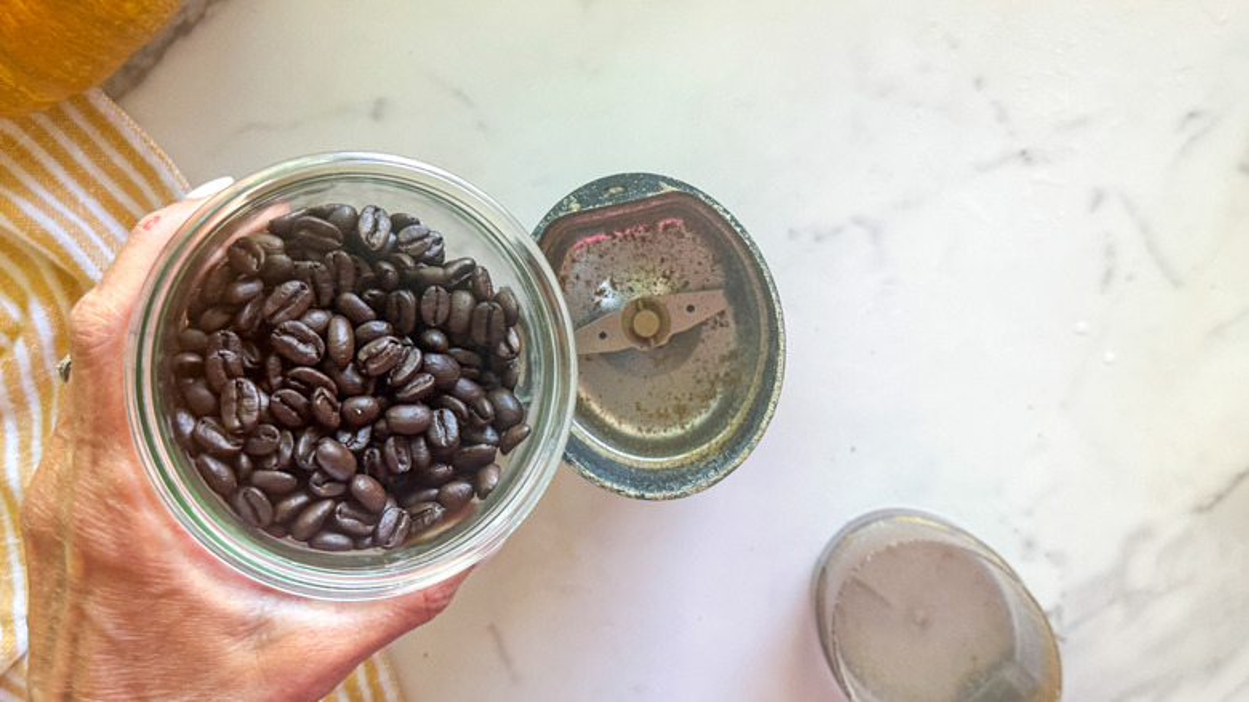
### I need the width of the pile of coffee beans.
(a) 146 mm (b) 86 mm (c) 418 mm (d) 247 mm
(b)

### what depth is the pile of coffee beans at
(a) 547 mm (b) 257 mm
(b)

